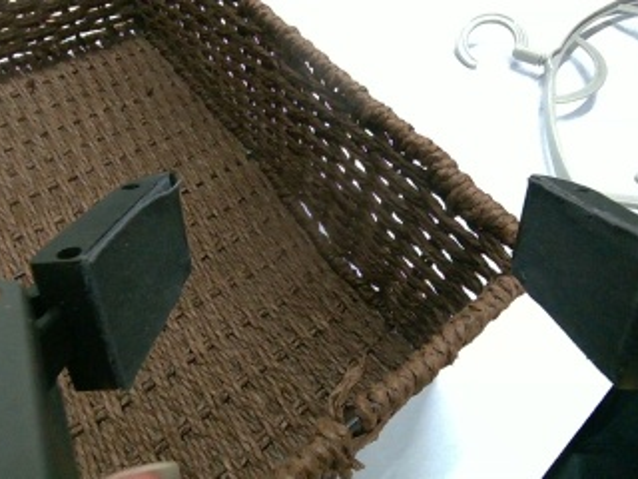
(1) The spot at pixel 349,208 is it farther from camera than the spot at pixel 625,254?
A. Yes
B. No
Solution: A
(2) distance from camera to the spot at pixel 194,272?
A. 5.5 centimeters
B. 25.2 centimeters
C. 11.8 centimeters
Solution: B
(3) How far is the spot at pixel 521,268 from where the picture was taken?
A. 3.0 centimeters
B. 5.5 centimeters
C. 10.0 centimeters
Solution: C
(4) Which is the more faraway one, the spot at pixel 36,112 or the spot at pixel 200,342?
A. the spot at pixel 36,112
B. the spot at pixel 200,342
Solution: A
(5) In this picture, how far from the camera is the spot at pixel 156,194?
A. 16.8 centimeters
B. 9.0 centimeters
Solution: B
